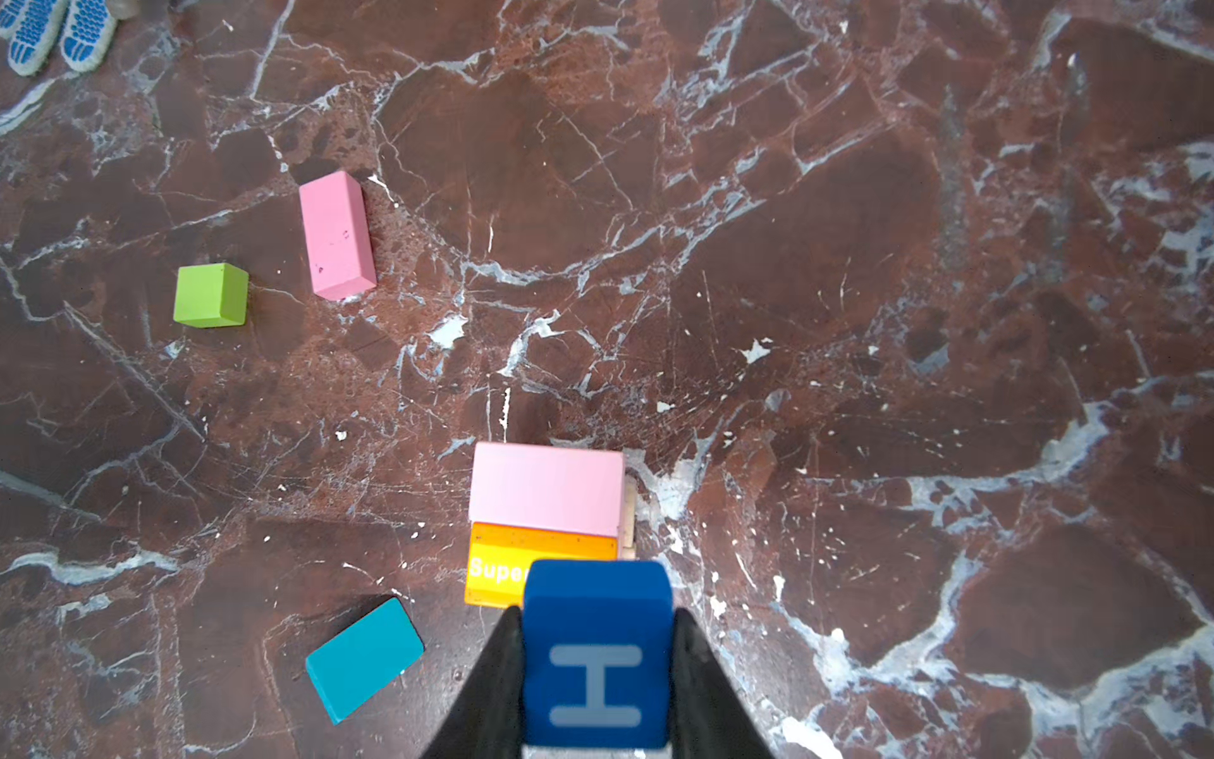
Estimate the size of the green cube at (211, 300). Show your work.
Actual size ~ 3.4 cm
Opposite edges: (209, 327), (214, 264)
Apparent size = sqrt((214 - 209)**2 + (327 - 264)**2) = 63 px
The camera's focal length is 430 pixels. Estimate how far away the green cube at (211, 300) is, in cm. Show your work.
Distance = focal length * actual size / apparent size = 430 * 3.4 / 63 = 23.2 cm
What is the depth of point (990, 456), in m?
0.186
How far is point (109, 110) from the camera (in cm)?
28.7
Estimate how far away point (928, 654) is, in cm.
17.9
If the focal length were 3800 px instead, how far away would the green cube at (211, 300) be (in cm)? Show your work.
Distance = focal length * actual size / apparent size = 3800 * 3.4 / 63 = 205.1 cm
